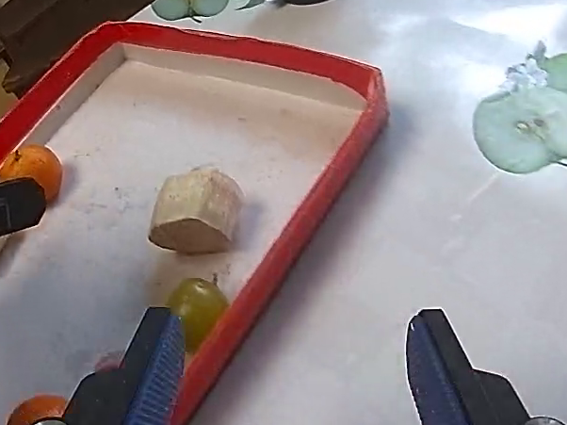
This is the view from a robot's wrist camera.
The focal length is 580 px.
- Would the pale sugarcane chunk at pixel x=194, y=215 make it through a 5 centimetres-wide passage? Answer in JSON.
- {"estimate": true}
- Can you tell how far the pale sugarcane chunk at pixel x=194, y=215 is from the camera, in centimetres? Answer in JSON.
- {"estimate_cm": 22.5}
